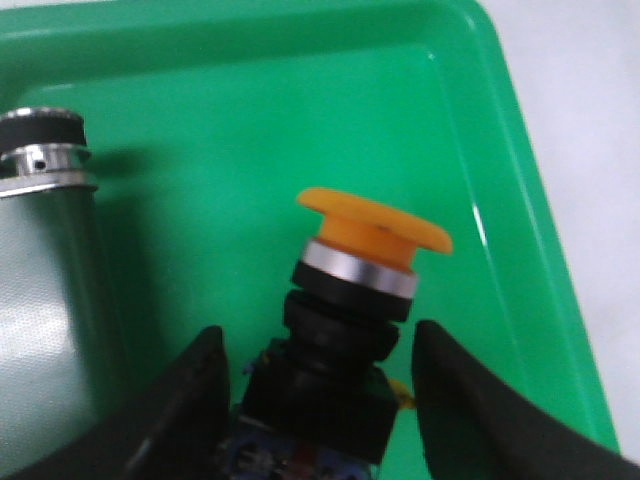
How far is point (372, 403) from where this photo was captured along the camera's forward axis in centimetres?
10.2

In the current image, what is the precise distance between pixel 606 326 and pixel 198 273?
0.24 m

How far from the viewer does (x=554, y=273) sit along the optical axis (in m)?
0.25

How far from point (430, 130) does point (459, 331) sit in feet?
0.37

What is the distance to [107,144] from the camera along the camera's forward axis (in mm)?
228

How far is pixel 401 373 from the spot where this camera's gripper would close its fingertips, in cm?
14.6

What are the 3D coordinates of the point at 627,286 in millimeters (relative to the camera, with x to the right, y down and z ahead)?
(188, 35, 301)

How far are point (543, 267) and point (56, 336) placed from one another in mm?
215

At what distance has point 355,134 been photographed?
26.6 centimetres

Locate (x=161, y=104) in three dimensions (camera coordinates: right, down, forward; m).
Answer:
(-0.075, -0.060, 0.238)

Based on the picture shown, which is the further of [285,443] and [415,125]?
[415,125]

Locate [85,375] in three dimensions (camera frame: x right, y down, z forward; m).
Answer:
(-0.072, 0.046, 0.156)

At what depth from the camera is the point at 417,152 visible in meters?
0.27

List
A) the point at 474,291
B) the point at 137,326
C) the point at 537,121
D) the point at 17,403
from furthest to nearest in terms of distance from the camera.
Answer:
the point at 537,121
the point at 474,291
the point at 137,326
the point at 17,403

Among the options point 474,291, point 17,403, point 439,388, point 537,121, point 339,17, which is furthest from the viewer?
point 537,121

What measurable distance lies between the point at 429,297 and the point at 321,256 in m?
0.17

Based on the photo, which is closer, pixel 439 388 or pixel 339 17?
pixel 439 388

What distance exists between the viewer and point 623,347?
293mm

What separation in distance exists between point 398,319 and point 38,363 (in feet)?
0.37

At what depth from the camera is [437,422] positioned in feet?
0.32

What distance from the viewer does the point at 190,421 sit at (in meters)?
0.09

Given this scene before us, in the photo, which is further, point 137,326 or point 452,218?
point 452,218

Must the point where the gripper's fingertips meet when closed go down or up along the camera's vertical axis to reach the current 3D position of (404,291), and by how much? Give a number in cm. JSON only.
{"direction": "up", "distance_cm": 1.8}

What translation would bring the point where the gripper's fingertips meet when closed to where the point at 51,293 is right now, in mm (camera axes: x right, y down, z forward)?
(-86, -11, 40)

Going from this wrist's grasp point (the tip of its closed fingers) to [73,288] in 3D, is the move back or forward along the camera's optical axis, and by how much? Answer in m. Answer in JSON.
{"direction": "forward", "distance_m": 0.042}

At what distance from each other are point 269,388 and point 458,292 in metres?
0.19

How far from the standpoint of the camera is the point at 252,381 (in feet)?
0.34
